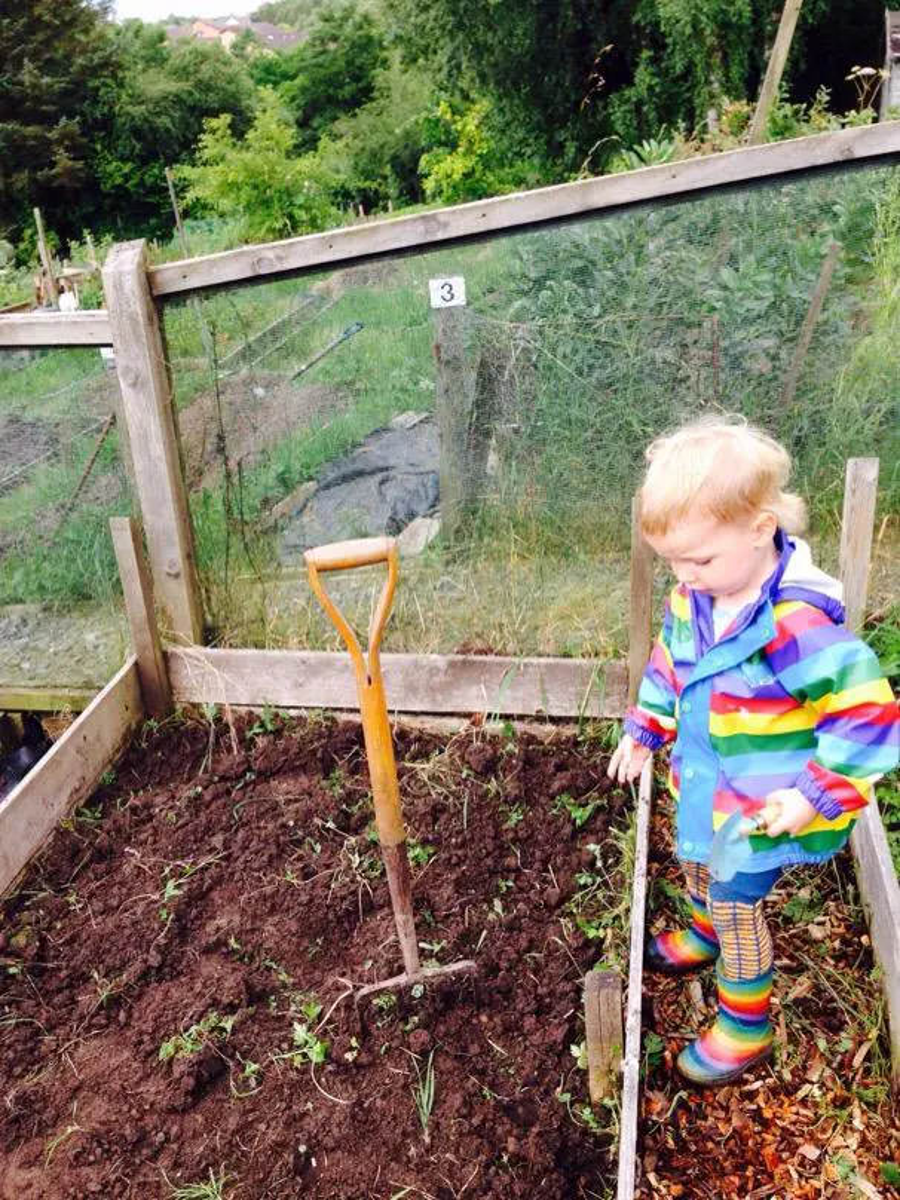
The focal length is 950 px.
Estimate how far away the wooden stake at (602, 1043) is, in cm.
187.6
